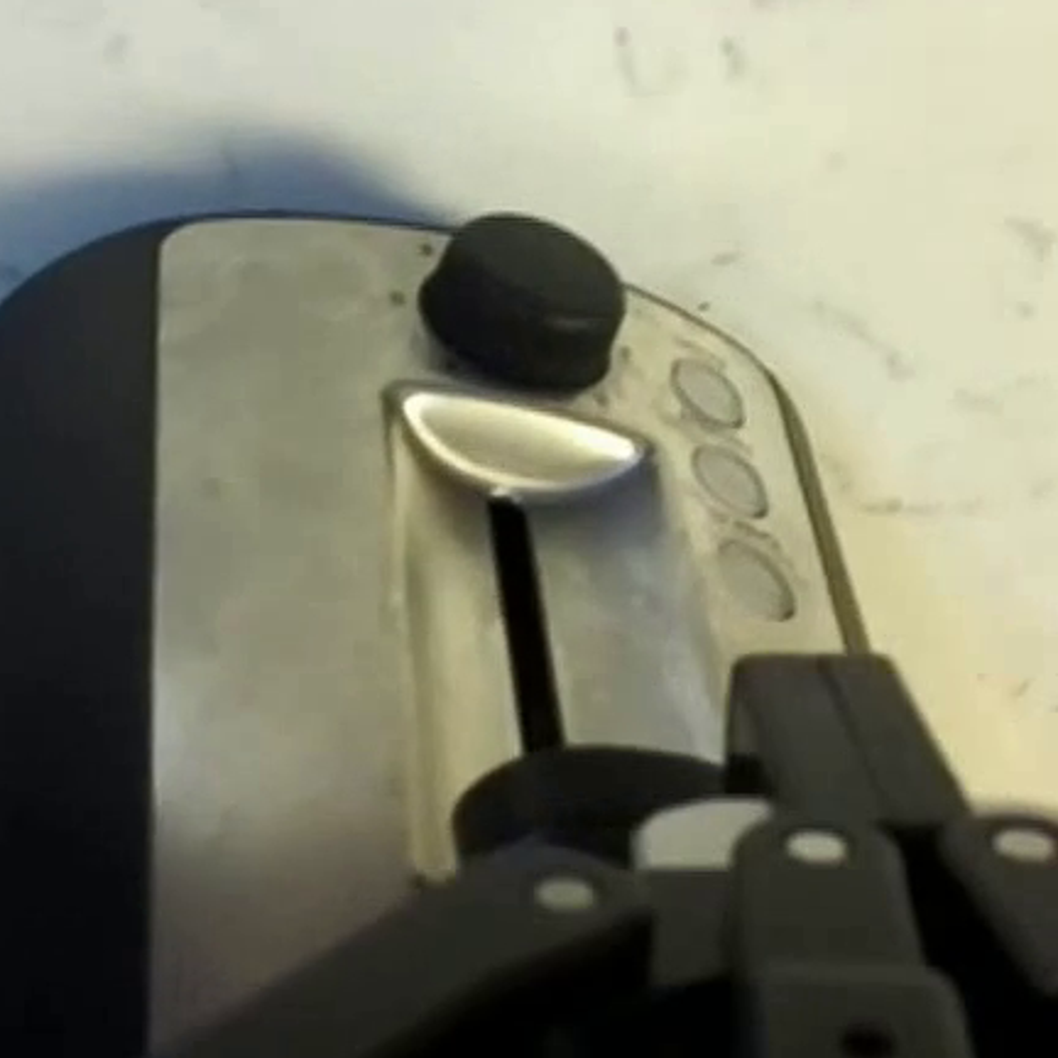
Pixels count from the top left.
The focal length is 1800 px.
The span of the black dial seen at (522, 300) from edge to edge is 2.7 cm.
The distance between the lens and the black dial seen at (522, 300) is 25.1 cm.
